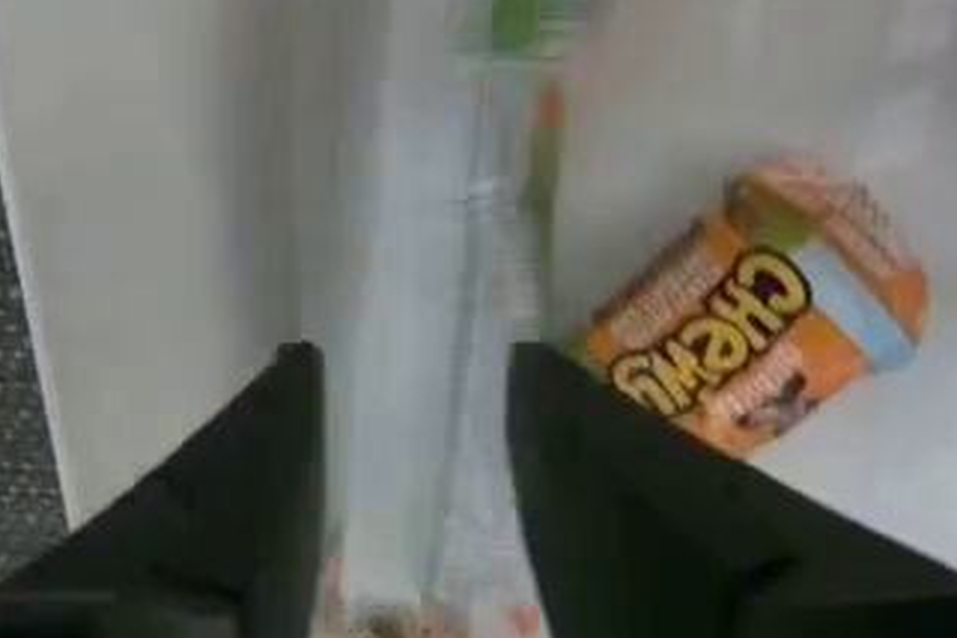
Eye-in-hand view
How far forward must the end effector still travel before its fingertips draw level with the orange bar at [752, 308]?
3.8 centimeters.
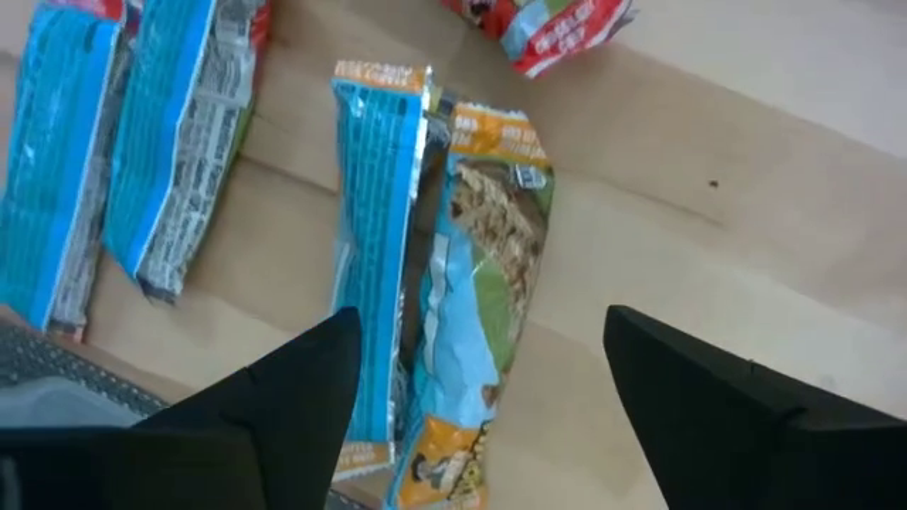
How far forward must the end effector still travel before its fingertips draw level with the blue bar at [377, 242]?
2.6 centimeters.
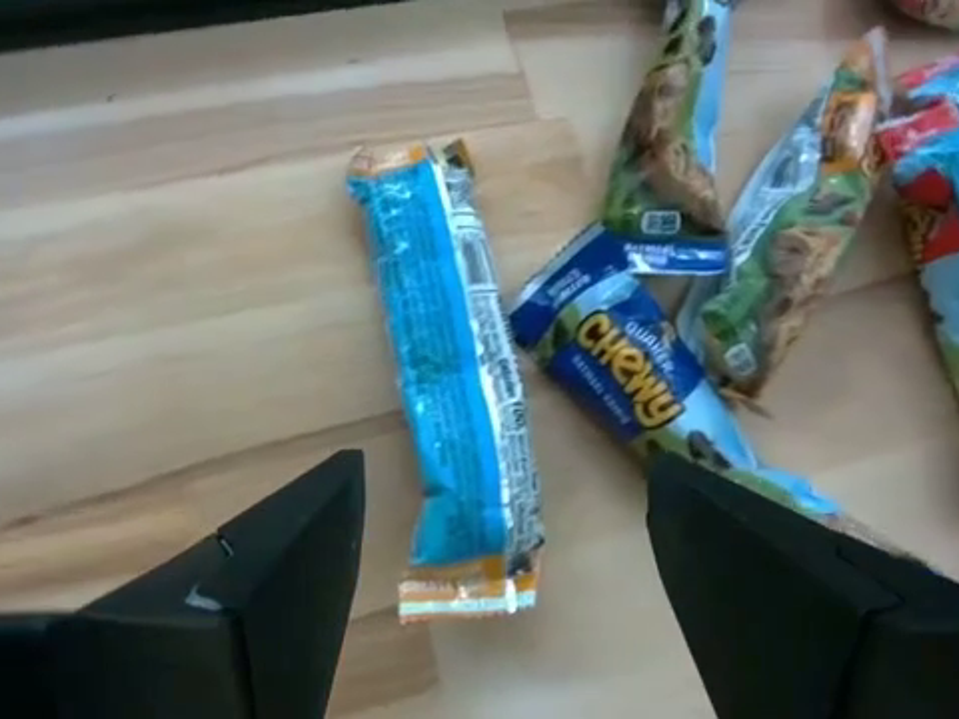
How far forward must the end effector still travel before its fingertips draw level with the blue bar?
5.8 centimeters.
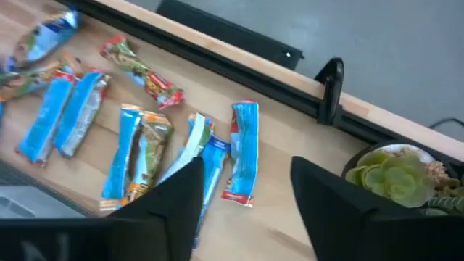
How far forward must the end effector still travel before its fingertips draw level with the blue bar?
14.8 centimeters.
